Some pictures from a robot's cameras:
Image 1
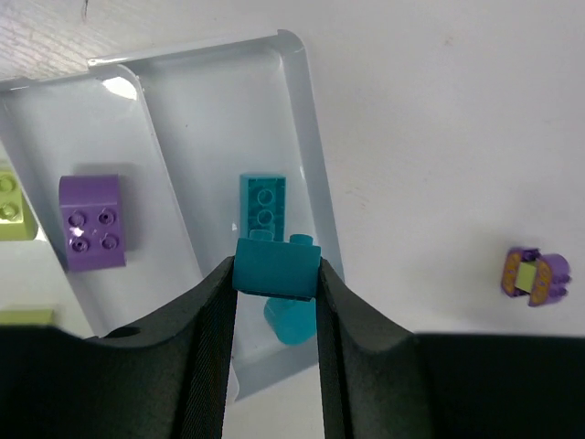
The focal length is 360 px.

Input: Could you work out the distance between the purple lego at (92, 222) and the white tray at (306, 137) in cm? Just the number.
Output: 16.4
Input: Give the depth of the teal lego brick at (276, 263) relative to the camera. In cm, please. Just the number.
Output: 13.0
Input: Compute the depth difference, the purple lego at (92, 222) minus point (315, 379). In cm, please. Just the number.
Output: -15.4
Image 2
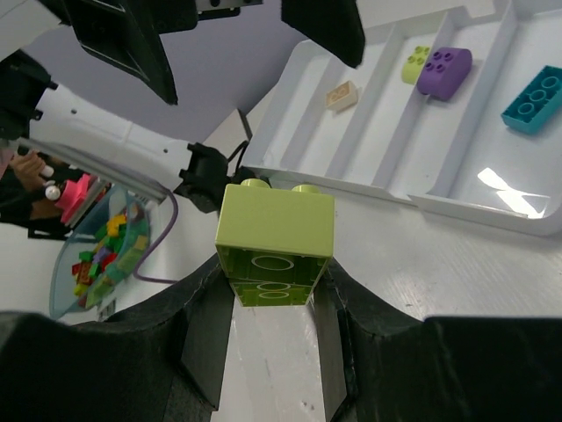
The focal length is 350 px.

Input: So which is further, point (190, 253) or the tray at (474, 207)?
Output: point (190, 253)
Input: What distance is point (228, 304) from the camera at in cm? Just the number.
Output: 12.5
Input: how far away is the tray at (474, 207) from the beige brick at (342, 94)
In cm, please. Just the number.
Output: 29.6
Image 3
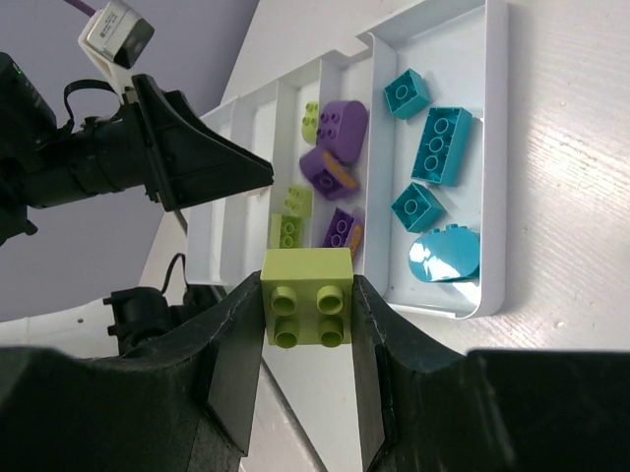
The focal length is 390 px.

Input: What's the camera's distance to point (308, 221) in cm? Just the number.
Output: 46.4
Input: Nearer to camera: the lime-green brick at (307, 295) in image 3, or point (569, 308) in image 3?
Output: lime-green brick at (307, 295) in image 3
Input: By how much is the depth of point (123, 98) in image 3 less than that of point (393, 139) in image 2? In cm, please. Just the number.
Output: 14.1
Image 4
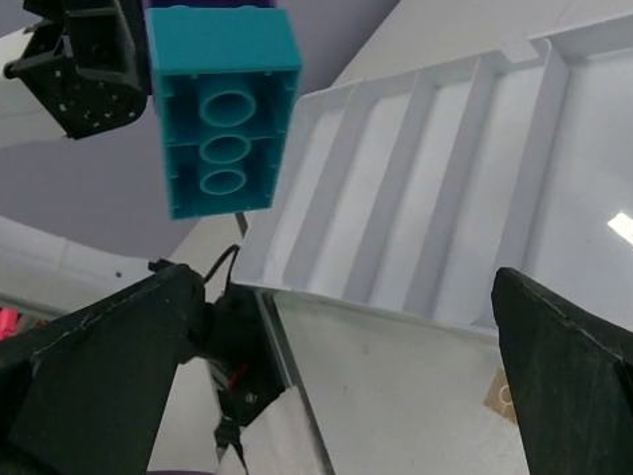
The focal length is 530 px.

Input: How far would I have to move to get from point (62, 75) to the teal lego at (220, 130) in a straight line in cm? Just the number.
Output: 24.1
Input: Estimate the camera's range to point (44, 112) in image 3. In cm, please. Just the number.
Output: 28.4
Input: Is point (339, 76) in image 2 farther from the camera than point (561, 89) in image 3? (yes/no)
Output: Yes.
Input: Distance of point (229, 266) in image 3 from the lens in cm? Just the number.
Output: 55.0
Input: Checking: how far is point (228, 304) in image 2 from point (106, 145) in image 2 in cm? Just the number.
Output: 40.5
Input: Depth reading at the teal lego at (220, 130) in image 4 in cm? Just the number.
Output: 13.0
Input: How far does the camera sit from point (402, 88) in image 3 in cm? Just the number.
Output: 35.7
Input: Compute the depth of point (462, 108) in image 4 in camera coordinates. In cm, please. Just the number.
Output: 52.7
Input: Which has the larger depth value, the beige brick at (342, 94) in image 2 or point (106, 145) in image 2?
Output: beige brick at (342, 94) in image 2
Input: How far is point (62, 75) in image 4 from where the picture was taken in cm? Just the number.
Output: 32.1
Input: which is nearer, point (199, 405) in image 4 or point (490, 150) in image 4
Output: point (490, 150) in image 4
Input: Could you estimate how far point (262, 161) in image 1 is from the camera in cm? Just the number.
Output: 28.9
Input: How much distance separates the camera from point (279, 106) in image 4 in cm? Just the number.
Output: 12.8
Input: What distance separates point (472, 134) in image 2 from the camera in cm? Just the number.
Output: 39.1
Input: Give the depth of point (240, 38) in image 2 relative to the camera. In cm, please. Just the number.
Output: 70.7
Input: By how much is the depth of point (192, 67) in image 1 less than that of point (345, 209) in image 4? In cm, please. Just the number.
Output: 35.9
